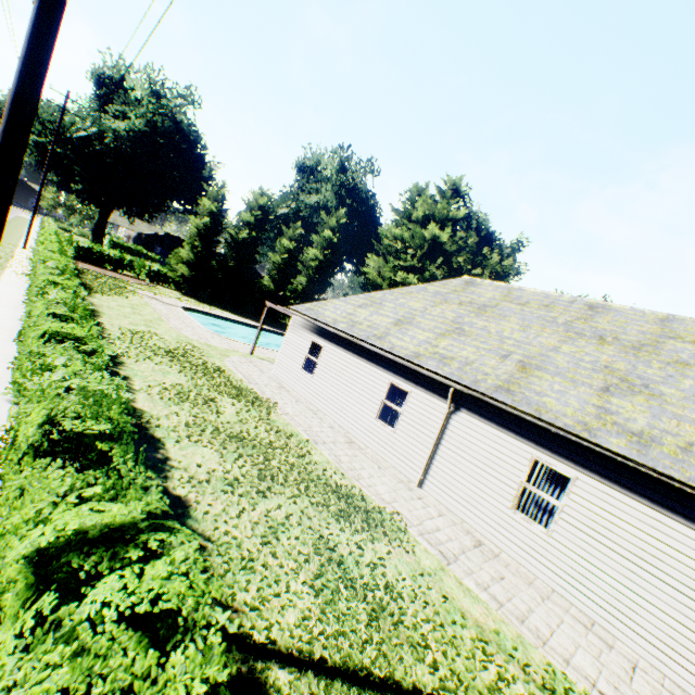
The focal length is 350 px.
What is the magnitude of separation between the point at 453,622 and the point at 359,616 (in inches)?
68.3

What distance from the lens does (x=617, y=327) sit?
11172 mm

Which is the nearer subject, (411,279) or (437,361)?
(437,361)

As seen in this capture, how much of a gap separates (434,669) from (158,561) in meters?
4.33

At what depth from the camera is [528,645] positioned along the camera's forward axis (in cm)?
592

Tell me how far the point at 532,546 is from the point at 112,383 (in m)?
9.59

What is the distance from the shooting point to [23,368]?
6.64 m

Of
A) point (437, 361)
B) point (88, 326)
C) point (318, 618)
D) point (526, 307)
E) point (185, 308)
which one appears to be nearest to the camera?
point (318, 618)

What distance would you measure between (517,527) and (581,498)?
1.68 m

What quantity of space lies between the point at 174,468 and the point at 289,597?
3.53 metres

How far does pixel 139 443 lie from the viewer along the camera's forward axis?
745 cm

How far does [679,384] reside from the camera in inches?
341

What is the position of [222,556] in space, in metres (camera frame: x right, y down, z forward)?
(-1.92, 3.21, 5.33)

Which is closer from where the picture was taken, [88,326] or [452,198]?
[88,326]

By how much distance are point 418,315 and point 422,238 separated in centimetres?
3113

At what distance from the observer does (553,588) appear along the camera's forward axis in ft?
25.8

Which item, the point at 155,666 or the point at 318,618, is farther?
the point at 318,618

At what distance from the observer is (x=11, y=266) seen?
61.9ft

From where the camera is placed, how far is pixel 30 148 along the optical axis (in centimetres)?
4100

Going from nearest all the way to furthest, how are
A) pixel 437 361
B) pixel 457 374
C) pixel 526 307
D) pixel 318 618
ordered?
1. pixel 318 618
2. pixel 457 374
3. pixel 437 361
4. pixel 526 307

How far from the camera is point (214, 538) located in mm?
5656

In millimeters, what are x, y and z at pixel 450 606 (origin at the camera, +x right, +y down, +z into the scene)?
(1812, 4574, 6137)

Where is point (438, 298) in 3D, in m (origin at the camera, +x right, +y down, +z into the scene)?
(3.98, -2.17, 15.27)
